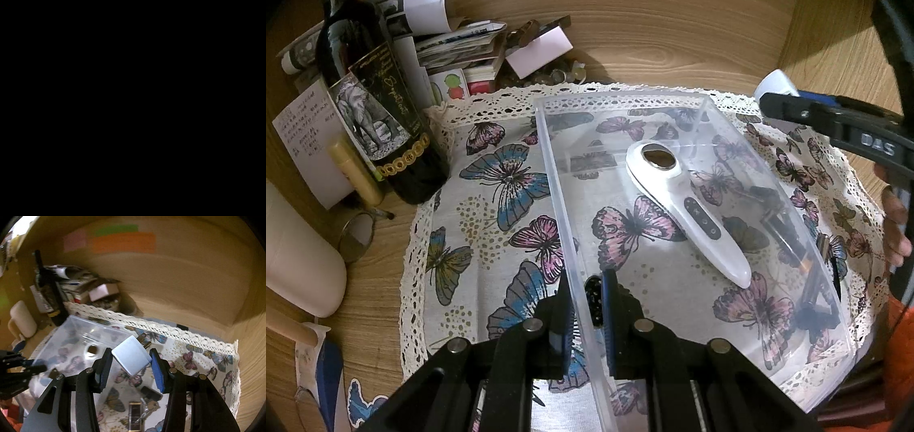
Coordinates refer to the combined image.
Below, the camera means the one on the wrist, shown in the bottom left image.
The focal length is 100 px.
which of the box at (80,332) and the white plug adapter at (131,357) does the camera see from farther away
The farther one is the box.
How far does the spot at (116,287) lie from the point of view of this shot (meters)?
0.331 m, roughly.
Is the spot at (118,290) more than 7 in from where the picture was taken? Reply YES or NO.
YES.
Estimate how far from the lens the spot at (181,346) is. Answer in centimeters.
About 24.6 cm.
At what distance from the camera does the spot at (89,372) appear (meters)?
Somewhere near 0.072 m.
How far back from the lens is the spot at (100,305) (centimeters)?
Looks like 30.1 cm.
